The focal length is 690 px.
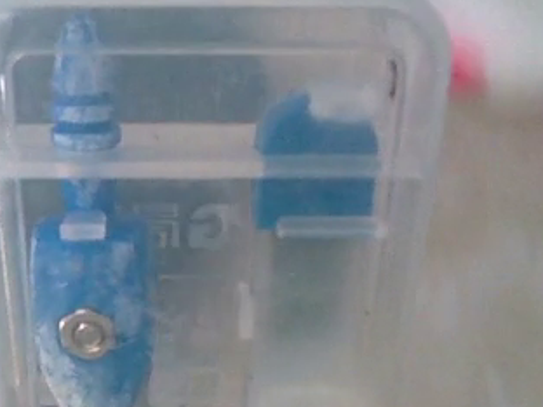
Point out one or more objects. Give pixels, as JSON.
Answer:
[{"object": "clear plastic case", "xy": [201, 242]}]

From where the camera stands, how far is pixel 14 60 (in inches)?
2.75

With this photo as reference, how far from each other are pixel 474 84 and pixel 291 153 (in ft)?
1.12

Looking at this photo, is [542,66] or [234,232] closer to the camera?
[234,232]

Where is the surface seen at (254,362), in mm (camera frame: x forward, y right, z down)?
(75, -2, 17)

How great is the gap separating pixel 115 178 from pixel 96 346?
0.02 metres

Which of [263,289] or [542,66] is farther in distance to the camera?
[542,66]

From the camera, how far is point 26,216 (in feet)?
0.23

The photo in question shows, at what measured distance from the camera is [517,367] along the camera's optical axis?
0.34m

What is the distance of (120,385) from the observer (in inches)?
2.86

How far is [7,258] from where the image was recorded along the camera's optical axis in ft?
0.23

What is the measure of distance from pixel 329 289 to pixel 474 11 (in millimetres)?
330

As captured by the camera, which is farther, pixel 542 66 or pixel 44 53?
pixel 542 66

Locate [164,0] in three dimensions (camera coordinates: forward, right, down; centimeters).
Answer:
(7.1, -1.1, -2.1)

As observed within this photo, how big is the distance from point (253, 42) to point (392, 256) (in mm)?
28

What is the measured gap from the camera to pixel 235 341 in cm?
7.4

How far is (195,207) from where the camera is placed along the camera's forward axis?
7.2cm

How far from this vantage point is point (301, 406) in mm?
76
